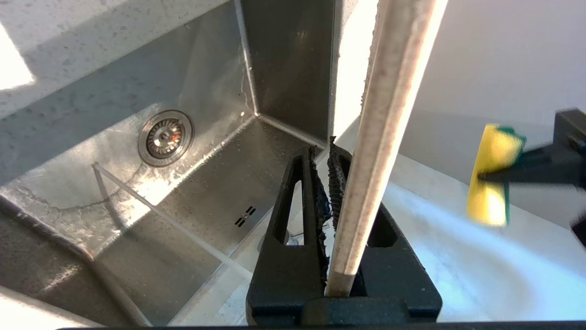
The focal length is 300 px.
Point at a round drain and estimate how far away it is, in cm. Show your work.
Location: (165, 133)
Edges: (138, 138), (191, 138)
Size in pixels = 191 − 138 = 53 px
Real size ≈ 10.6 cm
Distance = focal length × real size ÷ size in pixels = 300 × 10.6 ÷ 53 = 60.0 cm
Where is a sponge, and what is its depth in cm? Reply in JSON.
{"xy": [501, 142], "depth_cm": 24.4}
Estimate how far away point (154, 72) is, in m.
0.482
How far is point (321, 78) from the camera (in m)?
0.570
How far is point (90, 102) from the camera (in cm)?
42.3
